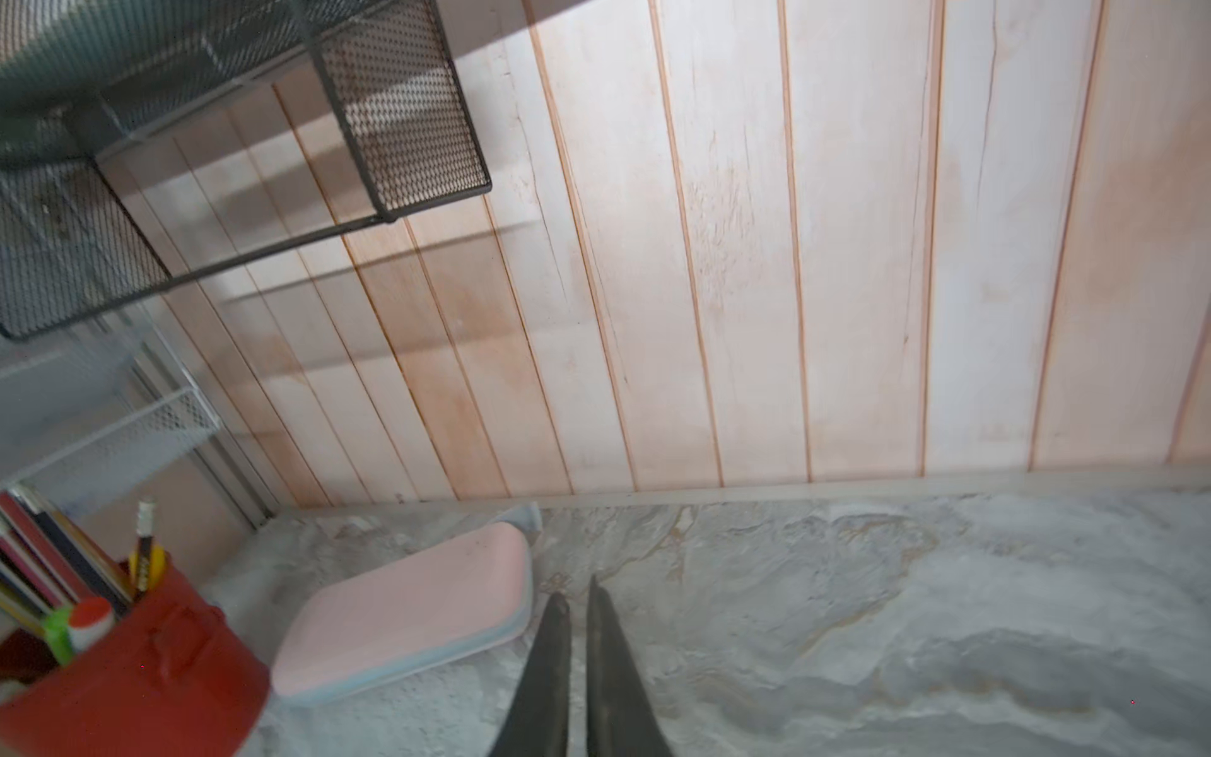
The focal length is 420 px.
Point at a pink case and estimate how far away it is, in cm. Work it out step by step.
Location: (439, 605)
Opposite edges: (272, 669), (530, 570)
Size in pixels = sqrt((530 - 272)^2 + (669 - 570)^2) = 276 px
Physical size: about 17.4 cm
Depth = focal length * physical size / size in pixels = 420 * 17.4 / 276 = 26.5 cm
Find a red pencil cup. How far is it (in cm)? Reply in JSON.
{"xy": [166, 689], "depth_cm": 24.5}
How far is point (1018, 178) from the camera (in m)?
0.24
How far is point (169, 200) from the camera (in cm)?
38.1
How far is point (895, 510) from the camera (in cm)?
28.5
